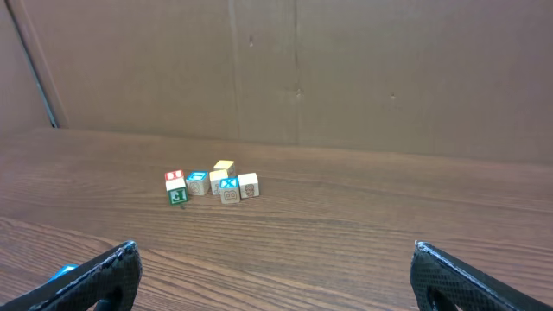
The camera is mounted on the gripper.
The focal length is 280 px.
**Question:** What's the depth to the surface at (529, 155)? Use m. Leave out the unit.
**Answer:** 0.517

**Question:** How long would a straight line from the surface at (212, 146) to the surface at (53, 85) be? Use m. Leave out the unit.
**Answer:** 0.623

**Question:** Quick one: depth of the surface at (307, 155)? Use m. Leave out the unit.
**Answer:** 0.607

**Question:** Tell me the distance from the camera to the surface at (429, 269). Use m. Leave out the unit.
**Answer:** 0.084

**Question:** Depth-wise, how much farther is the surface at (53, 85) than the surface at (425, 53)? Use m. Leave out the unit.
**Answer:** 0.379

**Question:** What's the straight distance from the surface at (425, 53) over to the surface at (429, 269)? Use m. Leave out the unit.
**Answer:** 0.530

